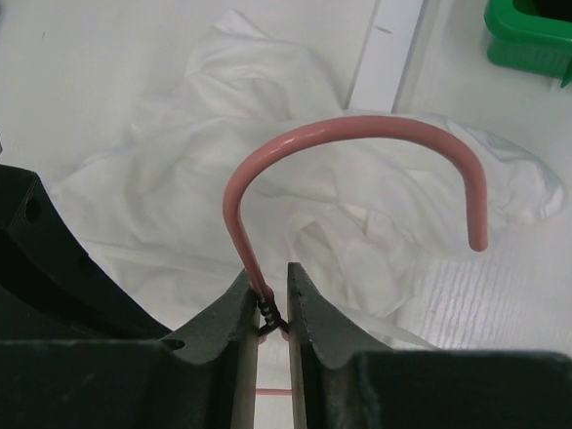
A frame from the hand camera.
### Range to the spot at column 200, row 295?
28.6 cm

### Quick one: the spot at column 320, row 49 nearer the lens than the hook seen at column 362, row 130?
no

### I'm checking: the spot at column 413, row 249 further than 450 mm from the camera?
no

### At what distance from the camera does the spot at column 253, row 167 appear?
8.1 cm

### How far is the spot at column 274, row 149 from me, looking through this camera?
7.9 cm

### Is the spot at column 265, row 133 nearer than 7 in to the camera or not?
no

